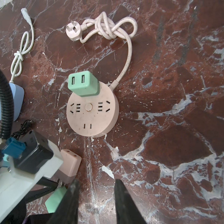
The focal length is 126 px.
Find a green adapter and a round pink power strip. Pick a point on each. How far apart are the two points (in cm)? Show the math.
Green adapter: at (83, 83), depth ≈ 19.6 cm
Round pink power strip: at (92, 114), depth ≈ 22.8 cm
Difference across the image ≈ 4.8 cm
Depth difference = 22.8 - 19.6 = 3.2 cm
Distance = sqrt(difference across the image^2 + depth difference^2) = sqrt(4.8^2 + 3.2^2) = 5.8 cm
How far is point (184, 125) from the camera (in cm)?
19.5
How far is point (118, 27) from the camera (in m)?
0.248
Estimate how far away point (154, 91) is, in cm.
22.2
